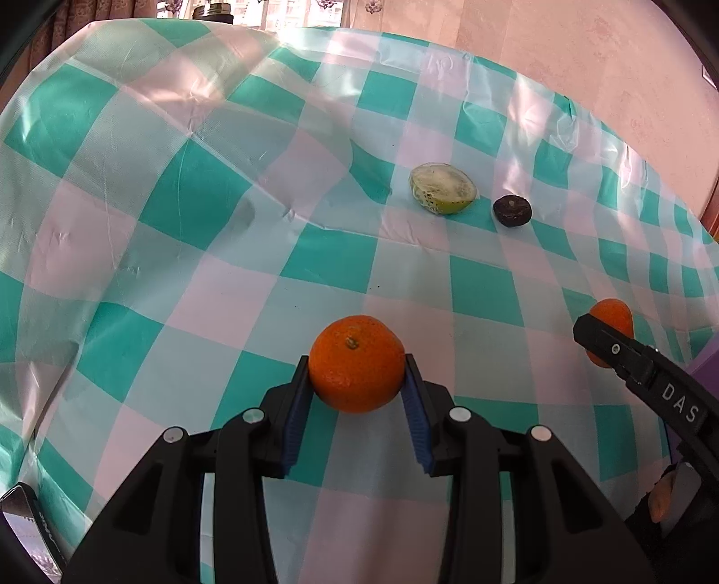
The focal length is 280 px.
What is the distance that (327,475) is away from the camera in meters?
0.100

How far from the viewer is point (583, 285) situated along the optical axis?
21.0 centimetres

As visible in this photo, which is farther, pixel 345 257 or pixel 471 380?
pixel 345 257

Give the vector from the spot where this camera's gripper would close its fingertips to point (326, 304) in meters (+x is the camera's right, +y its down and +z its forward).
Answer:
(-0.018, -0.029, 0.030)

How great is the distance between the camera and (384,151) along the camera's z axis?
25.6 centimetres

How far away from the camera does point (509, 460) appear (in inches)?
2.42

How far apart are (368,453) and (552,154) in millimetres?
373

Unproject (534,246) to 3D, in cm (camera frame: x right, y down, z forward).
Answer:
(18.0, -5.0, 23.9)

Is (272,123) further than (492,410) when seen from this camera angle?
Yes

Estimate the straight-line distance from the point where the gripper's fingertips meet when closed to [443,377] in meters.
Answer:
0.047

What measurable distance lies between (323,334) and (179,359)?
0.086 metres

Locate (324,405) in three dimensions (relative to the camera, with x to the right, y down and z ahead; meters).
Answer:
(-0.016, 0.051, 0.122)

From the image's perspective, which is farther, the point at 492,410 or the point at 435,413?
the point at 492,410

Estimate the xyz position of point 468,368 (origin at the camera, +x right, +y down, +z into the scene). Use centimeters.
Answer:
(6.2, 4.1, 14.2)

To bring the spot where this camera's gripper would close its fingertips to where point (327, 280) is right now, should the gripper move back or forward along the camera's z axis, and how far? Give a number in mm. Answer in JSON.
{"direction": "forward", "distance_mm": 43}

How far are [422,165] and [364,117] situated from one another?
0.279ft

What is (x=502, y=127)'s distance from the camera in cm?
24.8

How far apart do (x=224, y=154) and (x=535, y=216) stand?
32.5cm

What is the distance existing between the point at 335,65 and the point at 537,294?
1.034ft

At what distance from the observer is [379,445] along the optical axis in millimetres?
112

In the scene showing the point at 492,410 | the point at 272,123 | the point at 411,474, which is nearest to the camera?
the point at 411,474

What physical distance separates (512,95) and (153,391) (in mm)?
423

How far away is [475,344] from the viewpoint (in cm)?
15.4

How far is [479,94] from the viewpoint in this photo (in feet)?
0.770

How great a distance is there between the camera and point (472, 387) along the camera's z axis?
135 millimetres

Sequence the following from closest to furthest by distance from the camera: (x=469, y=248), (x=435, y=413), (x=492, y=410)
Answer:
(x=435, y=413)
(x=492, y=410)
(x=469, y=248)

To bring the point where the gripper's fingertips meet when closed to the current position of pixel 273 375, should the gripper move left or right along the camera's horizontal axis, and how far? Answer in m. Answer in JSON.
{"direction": "left", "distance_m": 0.041}
